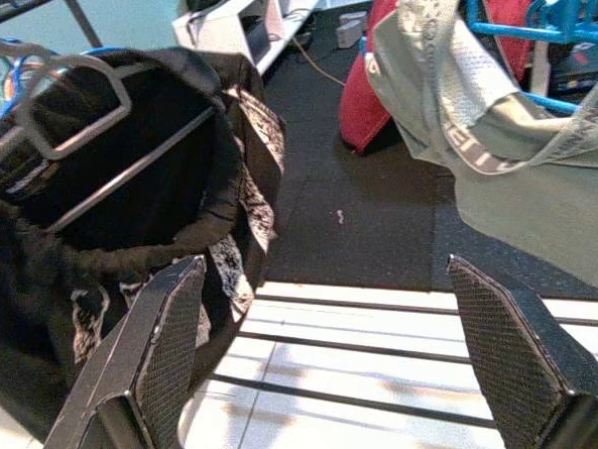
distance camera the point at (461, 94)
29.7 cm
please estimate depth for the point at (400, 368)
89.0 cm
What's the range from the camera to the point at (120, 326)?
8.0 cm
